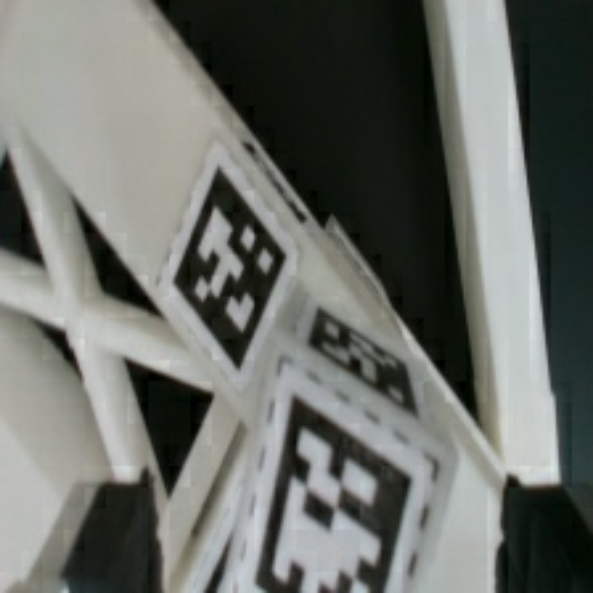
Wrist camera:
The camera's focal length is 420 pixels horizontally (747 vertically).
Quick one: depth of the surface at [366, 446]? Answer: about 6.9 centimetres
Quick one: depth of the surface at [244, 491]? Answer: about 7.3 centimetres
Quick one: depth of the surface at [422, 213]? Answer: about 19.2 centimetres
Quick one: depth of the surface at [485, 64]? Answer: about 15.5 centimetres
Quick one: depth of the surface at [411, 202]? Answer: about 19.2 centimetres
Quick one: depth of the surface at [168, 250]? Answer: about 10.5 centimetres
